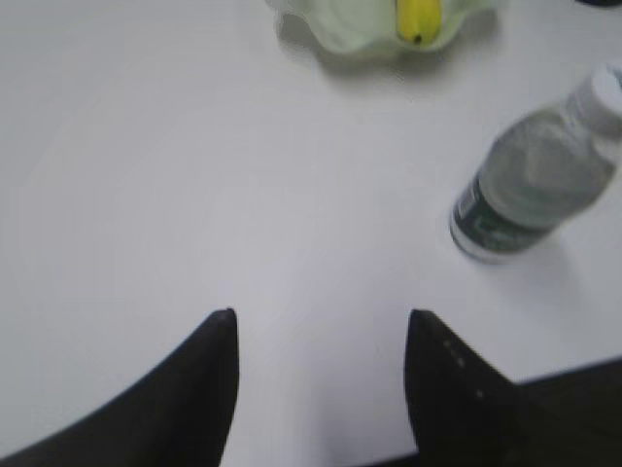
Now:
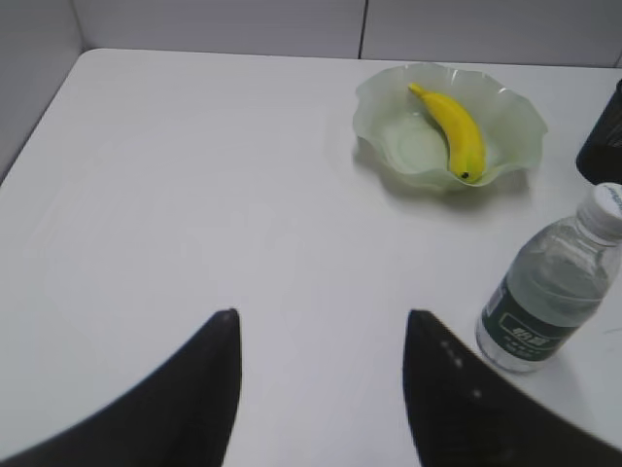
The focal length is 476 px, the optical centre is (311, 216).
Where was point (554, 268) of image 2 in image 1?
[536, 170]
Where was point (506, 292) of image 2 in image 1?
[480, 197]
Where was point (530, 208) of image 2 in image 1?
[499, 54]
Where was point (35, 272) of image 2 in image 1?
out of view
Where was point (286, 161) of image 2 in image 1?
[198, 56]
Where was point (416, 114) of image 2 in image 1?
out of view
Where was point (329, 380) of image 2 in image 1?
[299, 323]
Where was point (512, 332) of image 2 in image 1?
[490, 233]
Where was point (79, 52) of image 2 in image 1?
out of view
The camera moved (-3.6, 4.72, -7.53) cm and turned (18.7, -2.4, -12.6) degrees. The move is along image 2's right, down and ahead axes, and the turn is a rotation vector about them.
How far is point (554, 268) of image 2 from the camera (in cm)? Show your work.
Match in image 1: (536, 170)
Lens distortion: small
Without the rotation = (536, 170) rotated by (-18.7, 2.4, 12.6) degrees = (558, 384)
Parallax in y = 384 - 268 = 116 px
Pixels from centre = 384 - 216 = 168 px
Depth = (focal length × move down - pixels from centre × move ahead) / parallax = (476 × 4.72 - 168 × (-7.53)) / 116 = (2246.72 - (-1265.04)) / 116 = 3511.76 / 116 = 30.3 cm
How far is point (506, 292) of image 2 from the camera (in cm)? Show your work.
Match in image 1: (480, 197)
Lens distortion: small
Without the rotation = (480, 197) rotated by (-18.7, 2.4, 12.6) degrees = (495, 399)
Parallax in y = 399 - 292 = 107 px
Pixels from centre = 399 - 216 = 183 px
Depth = (focal length × move down - pixels from centre × move ahead) / parallax = (476 × 4.72 - 183 × (-7.53)) / 107 = (2246.72 - (-1377.99)) / 107 = 3624.71 / 107 = 33.9 cm
